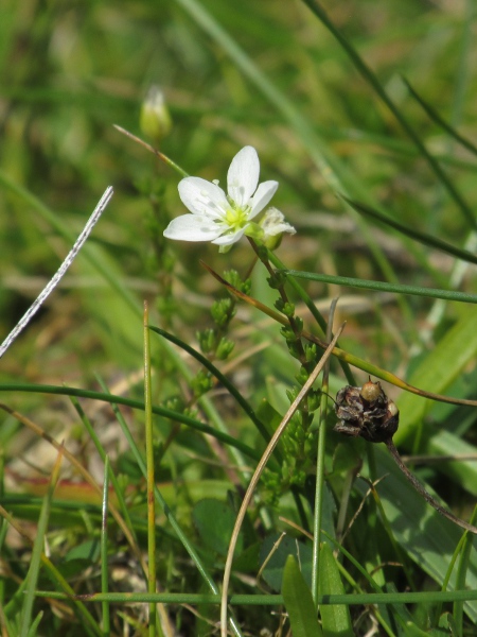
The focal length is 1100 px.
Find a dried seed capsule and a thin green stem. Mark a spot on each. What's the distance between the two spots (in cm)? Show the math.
Dried seed capsule: pixel (366, 413), depth ~ 8.7 cm
Thin green stem: pixel (105, 551), depth ~ 9.1 cm
Gap across the image ~ 2.4 cm
Depth gap = 9.1 - 8.7 = 0.4 cm
Distance = sqrt(gap across the image**2 + depth gap**2) = sqrt(2.4**2 + 0.4**2) = 2.4 cm
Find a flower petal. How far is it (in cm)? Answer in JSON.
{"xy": [193, 228], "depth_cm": 9.1}
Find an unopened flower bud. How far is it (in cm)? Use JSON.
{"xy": [155, 116], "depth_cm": 11.9}
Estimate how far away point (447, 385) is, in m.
0.108
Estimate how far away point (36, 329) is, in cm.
16.2
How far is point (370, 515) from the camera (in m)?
0.096
